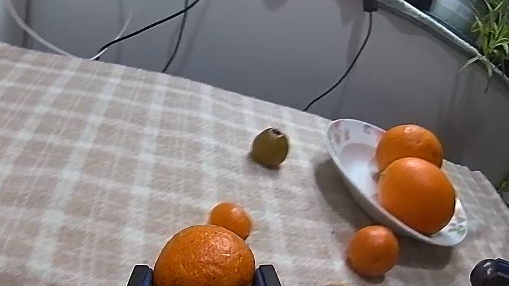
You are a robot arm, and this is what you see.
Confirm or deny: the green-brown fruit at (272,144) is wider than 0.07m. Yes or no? no
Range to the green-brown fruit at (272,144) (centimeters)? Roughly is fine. ~29cm
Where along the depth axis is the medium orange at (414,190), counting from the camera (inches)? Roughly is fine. ~10in
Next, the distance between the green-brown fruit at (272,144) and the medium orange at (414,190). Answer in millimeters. ~127mm
